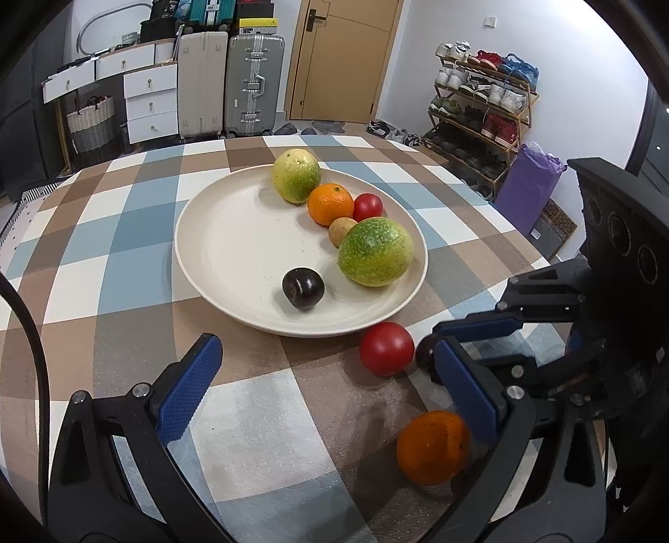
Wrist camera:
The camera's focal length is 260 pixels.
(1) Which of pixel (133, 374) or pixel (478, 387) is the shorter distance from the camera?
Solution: Pixel (478, 387)
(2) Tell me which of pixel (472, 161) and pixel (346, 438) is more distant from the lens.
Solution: Pixel (472, 161)
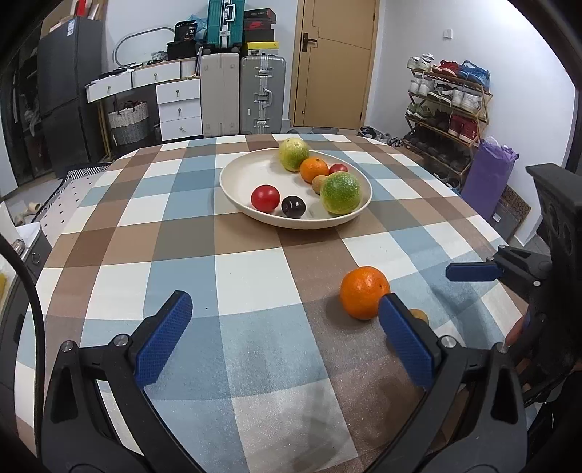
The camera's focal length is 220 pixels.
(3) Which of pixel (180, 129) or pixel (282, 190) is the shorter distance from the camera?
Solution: Pixel (282, 190)
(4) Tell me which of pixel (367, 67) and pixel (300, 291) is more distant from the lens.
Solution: Pixel (367, 67)
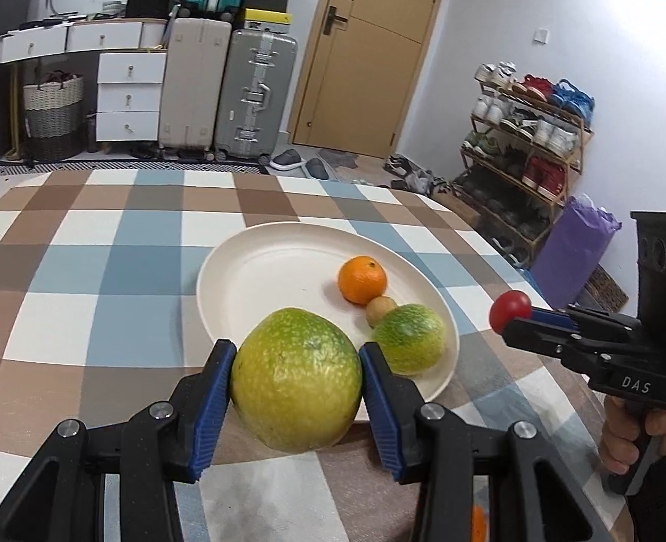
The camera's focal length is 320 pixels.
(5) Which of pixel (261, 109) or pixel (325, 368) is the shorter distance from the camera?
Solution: Pixel (325, 368)
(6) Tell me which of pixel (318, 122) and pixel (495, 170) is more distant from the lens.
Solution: Pixel (318, 122)
